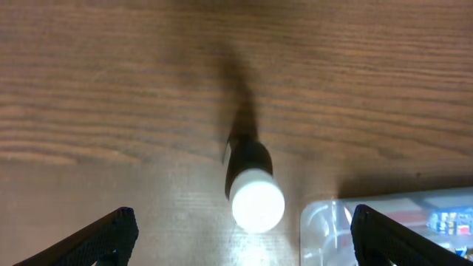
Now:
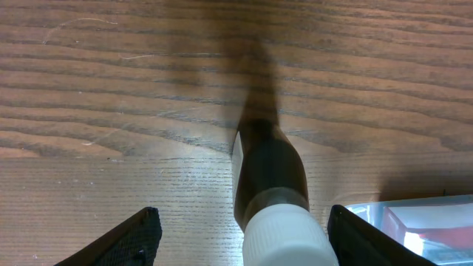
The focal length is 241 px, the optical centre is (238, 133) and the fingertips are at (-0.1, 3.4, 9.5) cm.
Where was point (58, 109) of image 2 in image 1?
[95, 127]
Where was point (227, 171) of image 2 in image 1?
[220, 174]
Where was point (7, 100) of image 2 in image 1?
[60, 120]
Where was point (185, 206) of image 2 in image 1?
[188, 204]
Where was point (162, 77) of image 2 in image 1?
[174, 104]
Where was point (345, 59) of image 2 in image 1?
[302, 92]
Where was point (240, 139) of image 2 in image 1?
[229, 147]
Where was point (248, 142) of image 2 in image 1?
[234, 146]
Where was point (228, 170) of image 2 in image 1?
[220, 173]
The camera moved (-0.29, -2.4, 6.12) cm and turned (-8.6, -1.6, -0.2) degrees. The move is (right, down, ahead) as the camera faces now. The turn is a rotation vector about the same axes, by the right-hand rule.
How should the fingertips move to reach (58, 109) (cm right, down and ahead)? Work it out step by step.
Match in image 1: (95, 127)
Lens distortion: small
Corrected for the turn = (95, 127) rotated by (8.6, 1.6, 0.2) degrees = (102, 90)
Parallax in x = 102 - 58 = 44 px
Pixels from centre = 102 - 238 = -136 px
Depth = (focal length * move right - pixels from centre * move ahead) / parallax = (241 * (-0.29) - (-136) * 6.12) / 44 = (-69.89 - (-832.32)) / 44 = 762.43 / 44 = 17.3 cm
Right of the camera ≈ -13.1 cm
Down from the camera ≈ -1.7 cm
From the fingertips = (right, down, depth) - fingertips = (-13.1, -1.7, 17.3) - (-0.1, 3.4, 9.5) = (-13.0, -5.1, 7.8) cm
Is that point where the fingertips would close? no
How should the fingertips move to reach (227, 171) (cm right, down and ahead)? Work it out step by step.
Match in image 1: (220, 174)
Lens distortion: small
Corrected for the turn = (220, 174) rotated by (8.6, 1.6, 0.2) degrees = (227, 137)
Parallax in y = 137 - 171 = -34 px
Pixels from centre = 137 - 133 = 4 px
Depth = (focal length * move down - pixels from centre * move ahead) / parallax = (241 * (-2.4) - 4 * 6.12) / (-34) = (-578.4 - 24.48) / (-34) = -602.88 / (-34) = 17.7 cm
Right of the camera = (x - centre x) * depth / focal length = (227 - 238) * 17.7 / 241 = -0.8 cm
Down from the camera = (y - centre y) * depth / focal length = (171 - 133) * 17.7 / 241 = 2.8 cm
From the fingertips = (right, down, depth) - fingertips = (-0.8, 2.8, 17.7) - (-0.1, 3.4, 9.5) = (-0.7, -0.6, 8.2) cm
Is that point where the fingertips would close? no
